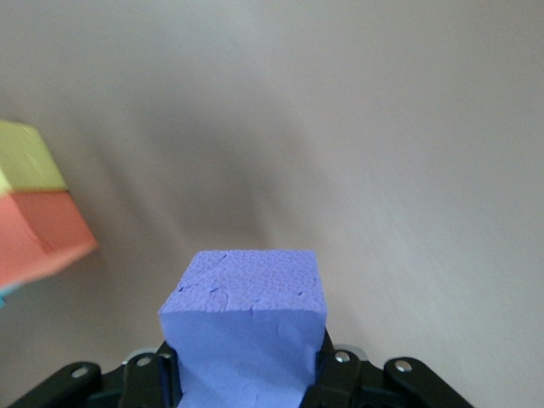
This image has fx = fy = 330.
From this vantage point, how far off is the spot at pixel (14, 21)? 12.0in
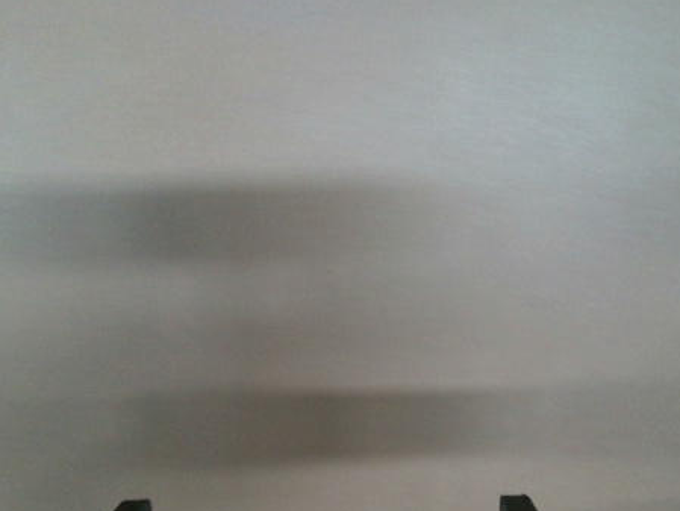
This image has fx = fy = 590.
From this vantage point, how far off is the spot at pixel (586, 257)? 8.8in
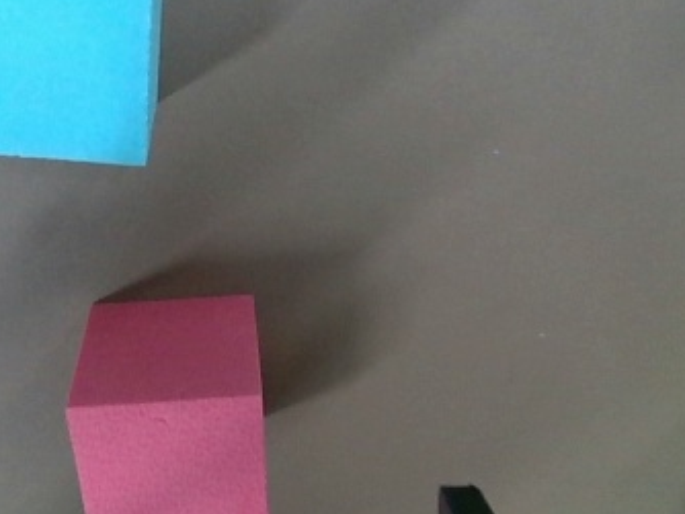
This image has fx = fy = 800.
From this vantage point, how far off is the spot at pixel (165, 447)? 9.7in
